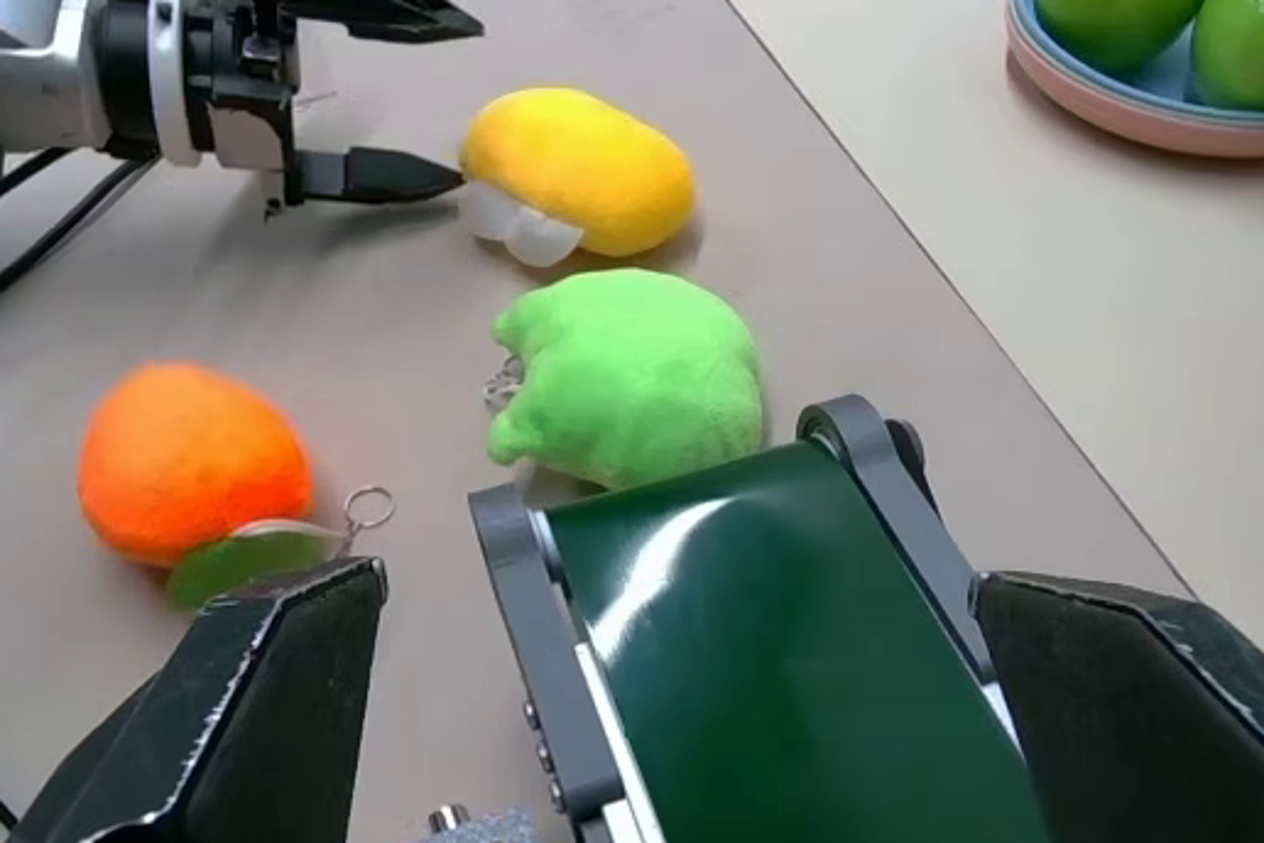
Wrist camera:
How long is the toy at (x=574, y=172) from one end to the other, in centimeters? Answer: 9.4 centimeters
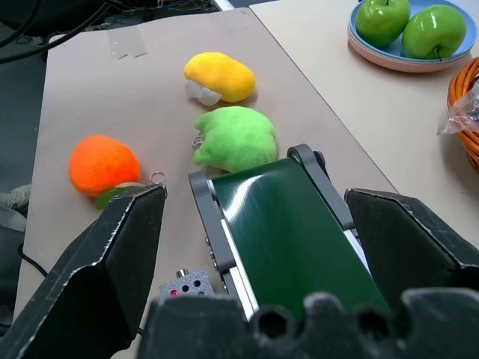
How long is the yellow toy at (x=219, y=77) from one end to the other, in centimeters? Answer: 8.9 centimeters
